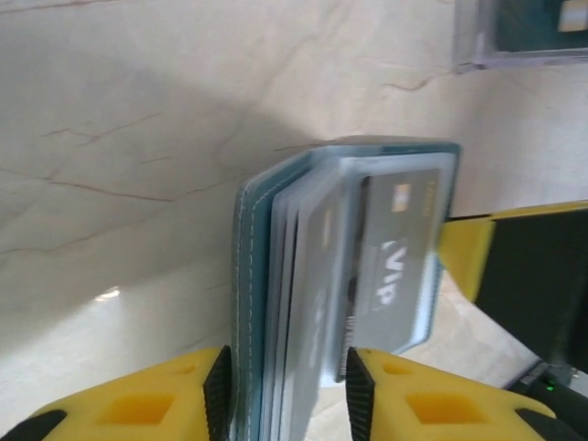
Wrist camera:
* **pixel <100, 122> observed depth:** 9.4 cm.
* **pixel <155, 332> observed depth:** 11.9 cm.
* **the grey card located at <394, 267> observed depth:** 16.7 cm.
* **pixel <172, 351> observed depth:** 12.5 cm.
